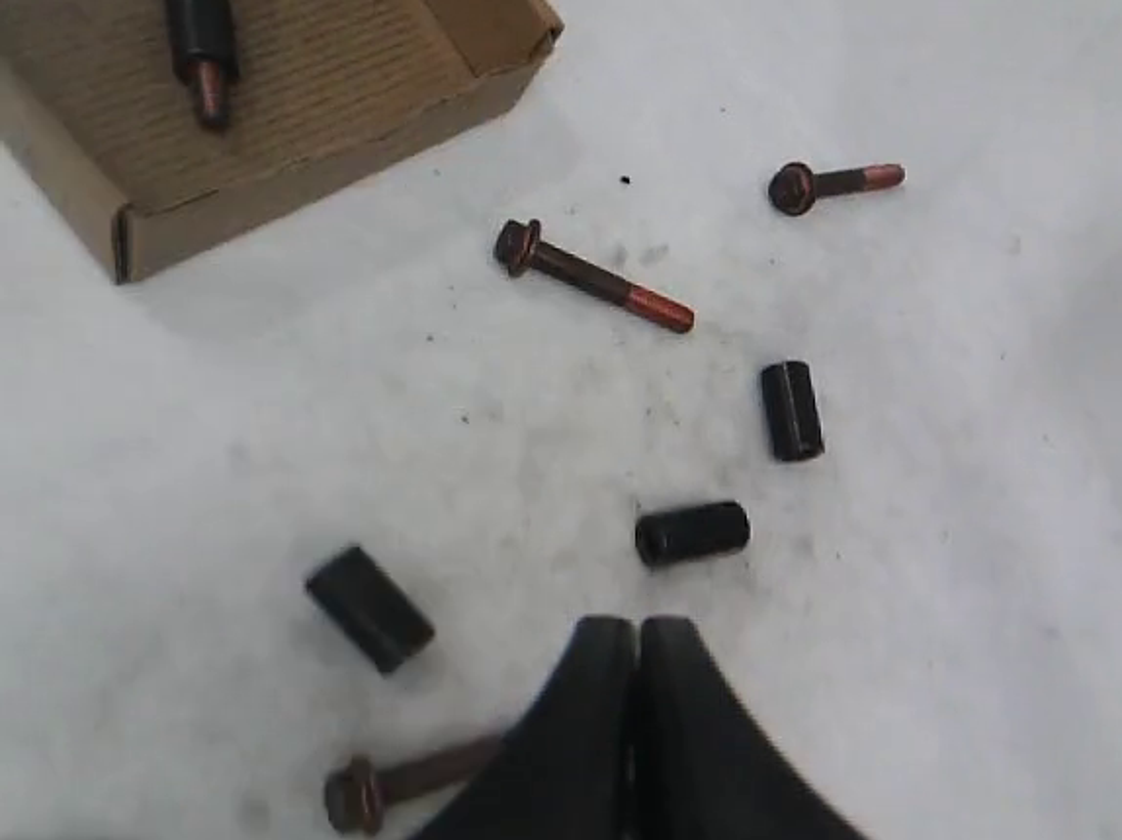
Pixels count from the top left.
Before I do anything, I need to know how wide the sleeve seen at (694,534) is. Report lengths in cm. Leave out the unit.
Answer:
1.7
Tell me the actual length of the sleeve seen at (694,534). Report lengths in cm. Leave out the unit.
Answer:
3.8
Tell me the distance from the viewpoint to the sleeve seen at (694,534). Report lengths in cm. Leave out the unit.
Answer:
30.2
